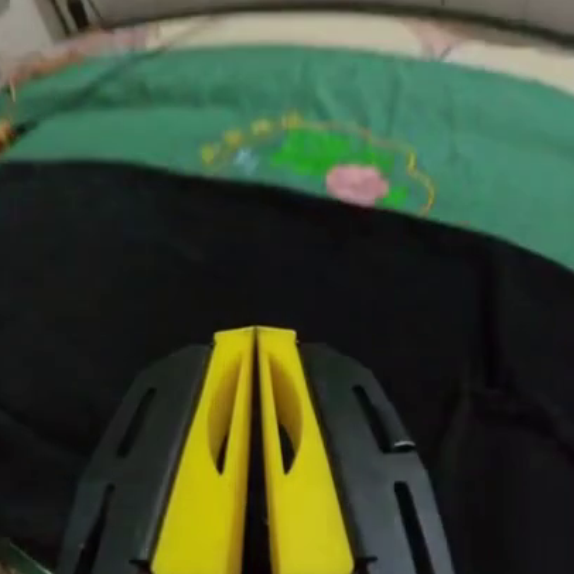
Of the point at (498, 89) and the point at (547, 369), the one with the larger depth is the point at (498, 89).
The scene depth at the point at (137, 547) is 2.2in.
From where the picture was taken, the point at (368, 34) is about 28.2in away.
